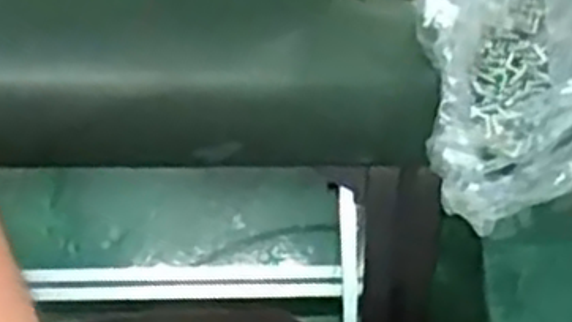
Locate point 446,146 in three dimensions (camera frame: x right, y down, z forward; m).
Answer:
(0.063, -0.006, 0.394)

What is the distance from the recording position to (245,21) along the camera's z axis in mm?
462

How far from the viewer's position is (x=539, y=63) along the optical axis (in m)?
0.433

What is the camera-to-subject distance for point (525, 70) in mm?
431

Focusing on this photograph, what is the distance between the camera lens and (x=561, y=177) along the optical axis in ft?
1.221

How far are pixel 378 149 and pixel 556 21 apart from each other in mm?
95

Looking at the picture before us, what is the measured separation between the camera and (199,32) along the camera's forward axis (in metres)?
0.462

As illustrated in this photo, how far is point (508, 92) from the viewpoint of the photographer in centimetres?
42.5

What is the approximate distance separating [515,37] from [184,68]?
0.487ft

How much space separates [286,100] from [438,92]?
6.5cm

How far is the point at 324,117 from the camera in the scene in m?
0.427

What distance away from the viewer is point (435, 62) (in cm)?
42.2

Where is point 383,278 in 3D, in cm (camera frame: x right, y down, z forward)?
(5.2, 6.3, 54.3)

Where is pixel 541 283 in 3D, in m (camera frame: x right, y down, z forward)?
(0.094, 0.045, 0.366)

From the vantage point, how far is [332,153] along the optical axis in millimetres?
420

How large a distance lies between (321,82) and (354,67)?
0.016 metres
